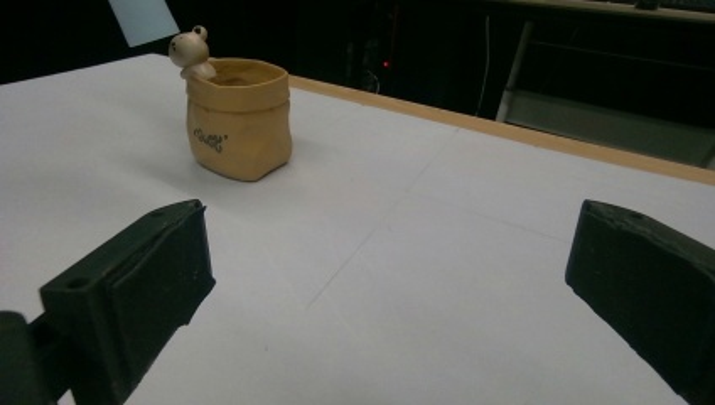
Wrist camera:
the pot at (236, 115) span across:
76mm.
